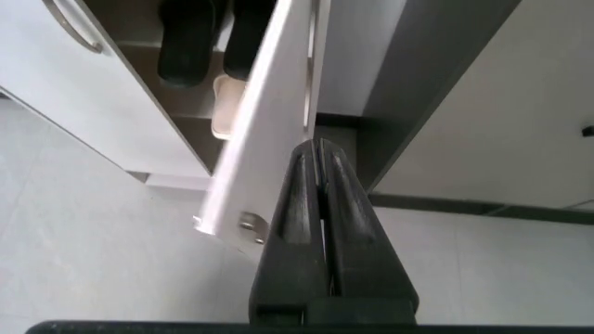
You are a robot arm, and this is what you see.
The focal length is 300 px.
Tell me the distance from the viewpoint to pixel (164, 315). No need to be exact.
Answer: About 873 mm.
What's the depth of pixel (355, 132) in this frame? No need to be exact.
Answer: About 1125 mm.
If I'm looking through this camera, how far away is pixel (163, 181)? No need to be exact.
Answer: About 988 mm.
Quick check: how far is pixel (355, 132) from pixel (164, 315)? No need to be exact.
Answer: About 859 mm.
